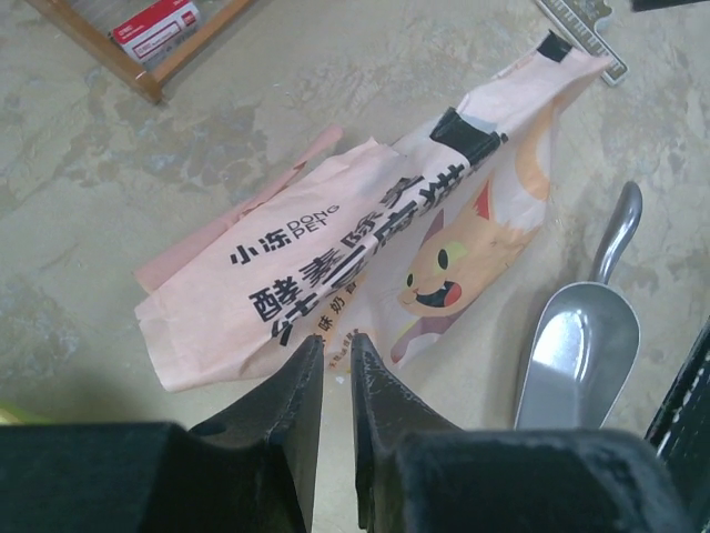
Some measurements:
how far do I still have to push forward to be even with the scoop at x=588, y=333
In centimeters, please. ~12.0cm
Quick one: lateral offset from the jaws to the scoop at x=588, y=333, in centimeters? Right 20.0cm
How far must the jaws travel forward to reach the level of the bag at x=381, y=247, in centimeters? ~7.3cm
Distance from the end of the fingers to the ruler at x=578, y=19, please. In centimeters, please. ~43.7cm
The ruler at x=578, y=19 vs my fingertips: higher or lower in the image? Higher
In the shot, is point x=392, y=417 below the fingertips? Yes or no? Yes
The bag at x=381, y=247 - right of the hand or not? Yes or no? Yes
